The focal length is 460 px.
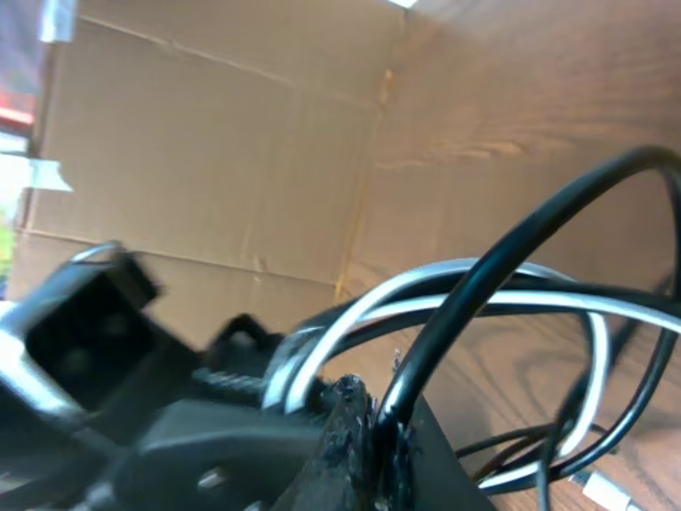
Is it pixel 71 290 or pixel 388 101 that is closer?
pixel 71 290

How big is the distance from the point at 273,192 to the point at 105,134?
1.020 ft

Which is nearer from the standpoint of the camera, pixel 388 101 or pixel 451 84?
pixel 451 84

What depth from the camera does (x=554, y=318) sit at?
0.40 m

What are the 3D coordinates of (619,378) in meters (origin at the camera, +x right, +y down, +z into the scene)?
(0.206, 0.091, 0.324)

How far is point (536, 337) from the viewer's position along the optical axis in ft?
1.35

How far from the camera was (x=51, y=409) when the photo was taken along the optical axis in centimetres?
16.8

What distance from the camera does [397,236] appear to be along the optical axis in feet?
2.51

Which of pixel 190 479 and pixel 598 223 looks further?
pixel 598 223

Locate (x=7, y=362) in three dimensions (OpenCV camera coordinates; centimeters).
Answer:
(-10.6, 3.4, 15.4)

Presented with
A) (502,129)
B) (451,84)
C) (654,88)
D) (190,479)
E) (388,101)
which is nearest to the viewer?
(190,479)

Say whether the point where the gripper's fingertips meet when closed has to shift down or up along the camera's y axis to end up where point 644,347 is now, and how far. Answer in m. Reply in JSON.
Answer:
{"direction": "down", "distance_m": 0.030}

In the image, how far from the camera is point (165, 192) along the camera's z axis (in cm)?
88.2

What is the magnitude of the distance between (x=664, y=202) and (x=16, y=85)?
953 mm

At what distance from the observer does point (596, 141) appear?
0.39m

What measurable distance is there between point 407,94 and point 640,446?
691mm

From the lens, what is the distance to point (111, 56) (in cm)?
83.4

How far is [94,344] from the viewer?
17.0cm

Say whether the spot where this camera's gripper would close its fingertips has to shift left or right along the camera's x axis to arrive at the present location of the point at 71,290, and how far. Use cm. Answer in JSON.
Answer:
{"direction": "left", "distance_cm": 9.9}

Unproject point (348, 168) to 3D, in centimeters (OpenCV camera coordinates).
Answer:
(1.9, -18.3, 96.6)

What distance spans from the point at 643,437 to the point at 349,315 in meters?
0.29

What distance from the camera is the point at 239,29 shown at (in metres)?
0.88

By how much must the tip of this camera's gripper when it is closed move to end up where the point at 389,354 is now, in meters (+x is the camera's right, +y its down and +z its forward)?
(0.070, 0.117, 0.612)

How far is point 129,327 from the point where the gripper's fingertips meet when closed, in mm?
123

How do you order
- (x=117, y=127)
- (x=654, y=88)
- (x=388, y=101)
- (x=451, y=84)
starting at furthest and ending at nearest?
(x=388, y=101), (x=117, y=127), (x=451, y=84), (x=654, y=88)

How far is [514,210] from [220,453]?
41.3 centimetres

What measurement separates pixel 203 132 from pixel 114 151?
0.520 ft
